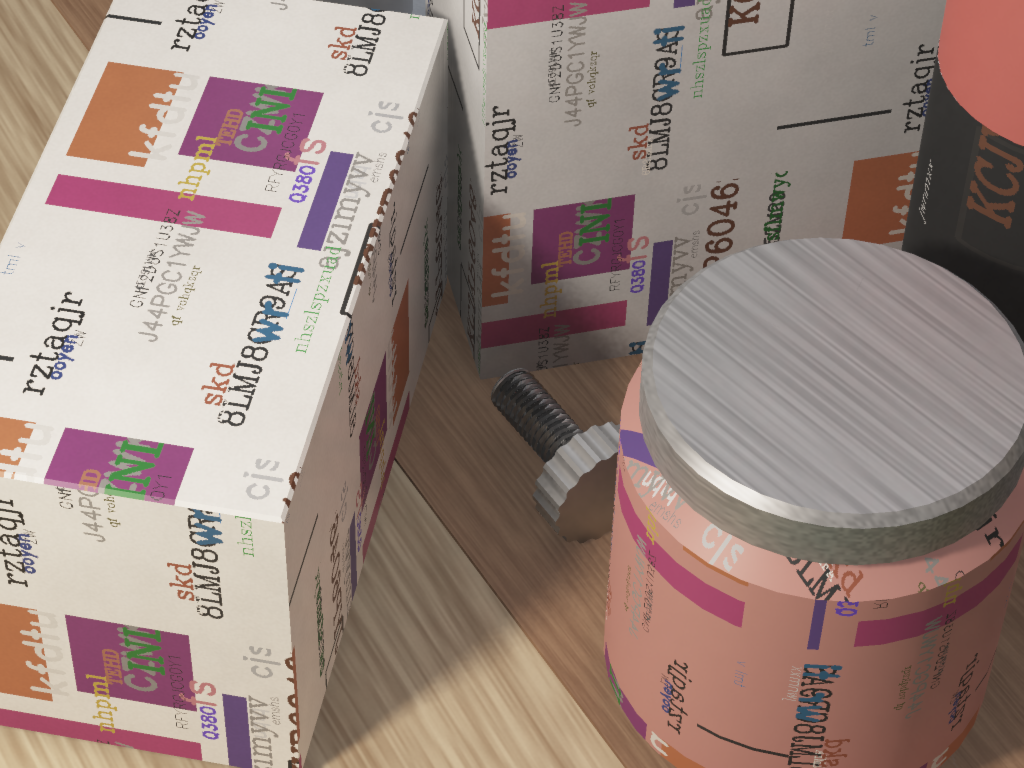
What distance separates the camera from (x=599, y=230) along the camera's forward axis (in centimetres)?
63.3

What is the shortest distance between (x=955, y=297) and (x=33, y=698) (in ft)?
0.70

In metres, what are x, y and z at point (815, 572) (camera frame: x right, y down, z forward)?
(0.059, 0.036, 0.519)

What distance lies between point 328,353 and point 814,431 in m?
0.10

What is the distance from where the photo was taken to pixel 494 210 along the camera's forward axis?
62.0cm

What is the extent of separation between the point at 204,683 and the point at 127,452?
0.06 meters

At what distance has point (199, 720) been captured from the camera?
1.878 ft

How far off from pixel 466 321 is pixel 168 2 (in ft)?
0.36

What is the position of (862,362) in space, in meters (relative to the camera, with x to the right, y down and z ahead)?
(0.070, -0.004, 0.535)

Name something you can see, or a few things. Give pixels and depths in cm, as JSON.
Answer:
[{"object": "jar", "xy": [816, 511], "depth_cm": 50.9}]

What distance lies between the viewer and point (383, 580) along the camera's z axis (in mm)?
621

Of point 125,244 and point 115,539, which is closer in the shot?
point 115,539

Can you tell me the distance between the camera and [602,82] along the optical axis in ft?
1.97

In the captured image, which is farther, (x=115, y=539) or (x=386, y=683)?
(x=386, y=683)

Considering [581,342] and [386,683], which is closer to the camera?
[386,683]

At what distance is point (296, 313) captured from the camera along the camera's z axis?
1.821 feet

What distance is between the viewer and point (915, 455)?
20.42 inches

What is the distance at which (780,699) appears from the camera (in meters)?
0.55
